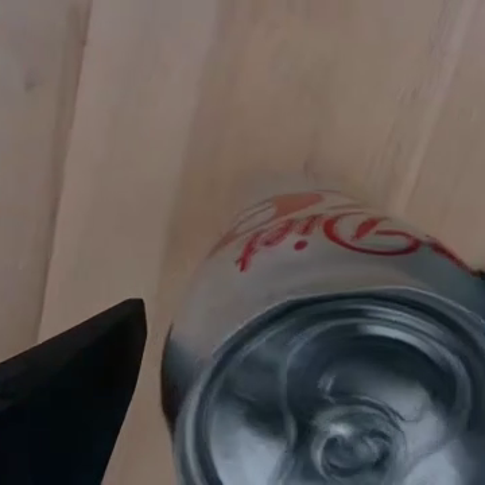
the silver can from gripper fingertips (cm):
3.4
